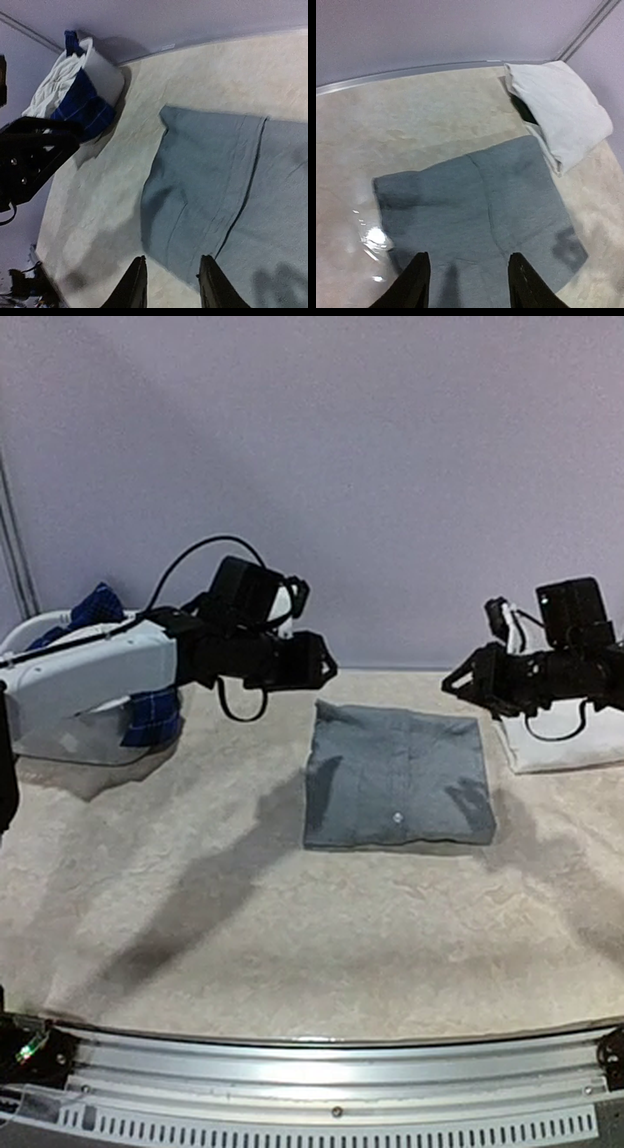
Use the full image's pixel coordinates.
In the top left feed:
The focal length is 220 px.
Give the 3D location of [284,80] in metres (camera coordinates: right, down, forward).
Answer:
(0.196, -0.112, 0.277)

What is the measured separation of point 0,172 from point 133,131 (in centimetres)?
33.2

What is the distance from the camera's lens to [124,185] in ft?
1.462

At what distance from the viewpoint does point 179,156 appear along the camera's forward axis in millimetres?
324

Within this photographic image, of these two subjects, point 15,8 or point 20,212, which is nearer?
point 15,8

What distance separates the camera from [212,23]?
0.382 m

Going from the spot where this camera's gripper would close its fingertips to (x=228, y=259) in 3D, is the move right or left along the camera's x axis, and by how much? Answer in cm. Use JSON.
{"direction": "right", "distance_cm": 7.6}

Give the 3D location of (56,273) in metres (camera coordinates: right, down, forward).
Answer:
(-0.297, 0.353, 0.543)

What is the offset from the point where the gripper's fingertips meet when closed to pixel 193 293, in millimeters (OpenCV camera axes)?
(46, 152, 179)

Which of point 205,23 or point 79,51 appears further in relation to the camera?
point 79,51

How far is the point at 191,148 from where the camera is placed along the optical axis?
0.314 metres

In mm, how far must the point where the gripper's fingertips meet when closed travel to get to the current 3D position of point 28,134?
164

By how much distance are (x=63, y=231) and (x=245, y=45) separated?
64.5 cm

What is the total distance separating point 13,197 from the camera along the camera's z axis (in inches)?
7.10

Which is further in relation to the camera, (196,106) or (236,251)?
(196,106)

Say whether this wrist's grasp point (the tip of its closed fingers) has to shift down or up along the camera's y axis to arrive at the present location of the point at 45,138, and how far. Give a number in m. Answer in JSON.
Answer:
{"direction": "up", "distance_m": 0.066}

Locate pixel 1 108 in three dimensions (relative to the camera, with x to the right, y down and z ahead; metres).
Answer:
(-0.511, -0.148, 0.598)

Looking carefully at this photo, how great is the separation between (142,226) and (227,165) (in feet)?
0.559

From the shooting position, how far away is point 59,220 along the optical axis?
1.990 feet

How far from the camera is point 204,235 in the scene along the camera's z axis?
0.820ft

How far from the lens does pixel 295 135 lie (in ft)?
0.725

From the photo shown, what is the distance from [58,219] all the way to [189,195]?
493 millimetres

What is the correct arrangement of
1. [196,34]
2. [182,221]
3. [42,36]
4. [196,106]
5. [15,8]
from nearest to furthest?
[182,221], [196,106], [196,34], [15,8], [42,36]

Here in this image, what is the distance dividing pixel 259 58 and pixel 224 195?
24.2 cm

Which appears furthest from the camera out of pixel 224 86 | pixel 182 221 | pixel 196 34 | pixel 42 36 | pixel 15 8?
pixel 42 36

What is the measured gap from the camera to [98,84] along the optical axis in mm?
484

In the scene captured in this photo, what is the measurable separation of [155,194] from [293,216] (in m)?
0.202
